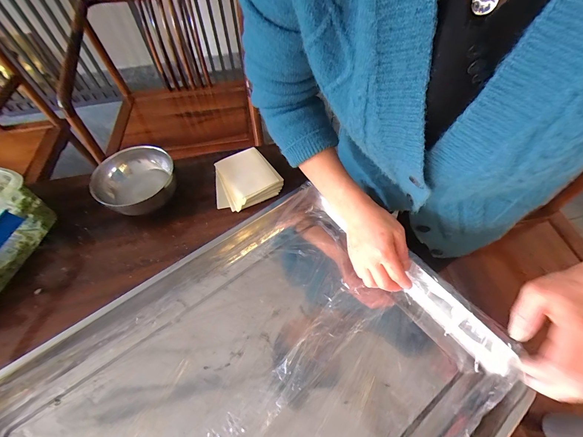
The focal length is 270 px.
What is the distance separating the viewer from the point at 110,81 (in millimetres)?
1925

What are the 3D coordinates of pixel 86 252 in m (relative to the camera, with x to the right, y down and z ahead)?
(-0.357, 0.060, 0.467)

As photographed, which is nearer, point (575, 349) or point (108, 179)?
point (575, 349)

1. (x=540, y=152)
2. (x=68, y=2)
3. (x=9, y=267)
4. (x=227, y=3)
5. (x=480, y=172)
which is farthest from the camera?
(x=227, y=3)

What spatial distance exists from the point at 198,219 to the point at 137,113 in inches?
39.44

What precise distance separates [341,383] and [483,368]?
0.175m

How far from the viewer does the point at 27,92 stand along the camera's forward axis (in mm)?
959

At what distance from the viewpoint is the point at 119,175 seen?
1.609ft

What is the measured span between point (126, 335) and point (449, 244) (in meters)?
0.533

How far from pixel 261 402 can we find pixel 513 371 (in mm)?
301

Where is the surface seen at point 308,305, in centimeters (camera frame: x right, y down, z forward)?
(2.4, 12.8, 39.4)

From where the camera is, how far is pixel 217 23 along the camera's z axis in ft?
5.734

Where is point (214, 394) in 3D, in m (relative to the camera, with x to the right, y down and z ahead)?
(-0.097, 0.223, 0.339)

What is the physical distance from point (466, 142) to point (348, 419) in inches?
12.87

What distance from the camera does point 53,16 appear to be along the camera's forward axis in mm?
1513

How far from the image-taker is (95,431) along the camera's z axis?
31.6 centimetres

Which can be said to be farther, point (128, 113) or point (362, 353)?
point (128, 113)

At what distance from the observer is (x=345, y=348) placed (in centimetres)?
35.5

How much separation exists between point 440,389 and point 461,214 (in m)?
0.231

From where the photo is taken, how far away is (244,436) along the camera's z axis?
0.310m

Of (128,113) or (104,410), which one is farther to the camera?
(128,113)

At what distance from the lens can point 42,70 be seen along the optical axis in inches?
72.84

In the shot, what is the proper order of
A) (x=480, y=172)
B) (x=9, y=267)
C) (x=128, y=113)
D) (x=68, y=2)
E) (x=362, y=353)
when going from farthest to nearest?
(x=68, y=2), (x=128, y=113), (x=9, y=267), (x=362, y=353), (x=480, y=172)
